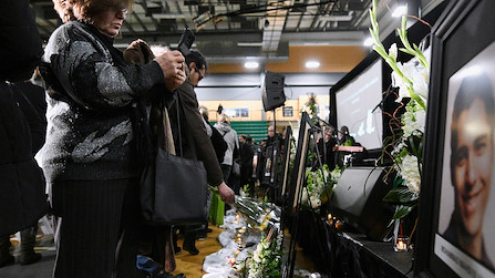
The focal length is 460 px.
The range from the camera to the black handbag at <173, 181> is 1.92 m.
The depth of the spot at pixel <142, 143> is 1.93 m.
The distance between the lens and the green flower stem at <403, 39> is 1.66 m.
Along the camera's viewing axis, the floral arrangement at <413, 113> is 1.68 m out.
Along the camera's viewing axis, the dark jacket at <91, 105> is 1.82 m out.
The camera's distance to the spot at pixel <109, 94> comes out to 1.77 m.
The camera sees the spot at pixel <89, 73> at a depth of 1.77 m.
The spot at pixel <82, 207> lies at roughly 1.81 m from the camera.
